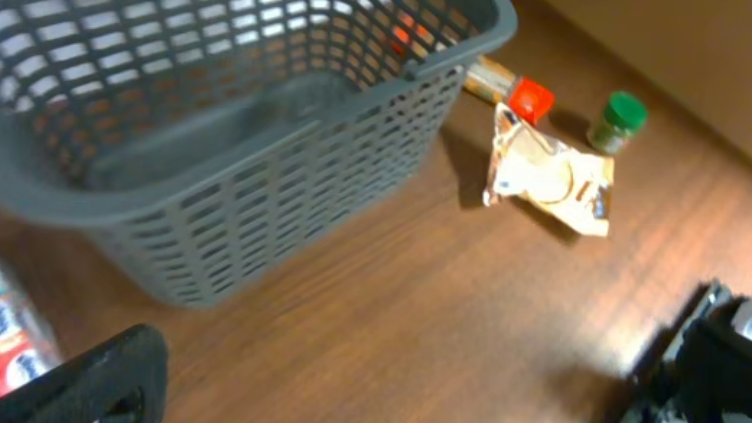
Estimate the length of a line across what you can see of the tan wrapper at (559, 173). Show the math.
Actual span ≈ 18.8 cm
Edges: (492, 153), (610, 189)
Span in the image = √((610 − 492)² + (189 − 153)²) = 123 px
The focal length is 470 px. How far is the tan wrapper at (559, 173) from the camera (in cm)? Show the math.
Depth = focal length × actual span / span in the image = 470 × 18.8 / 123 = 71.8 cm
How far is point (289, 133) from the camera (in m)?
0.31
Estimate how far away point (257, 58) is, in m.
0.60
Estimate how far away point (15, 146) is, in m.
0.28
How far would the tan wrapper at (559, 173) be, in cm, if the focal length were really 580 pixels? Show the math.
Depth = focal length × actual span / span in the image = 580 × 18.8 / 123 = 88.7 cm
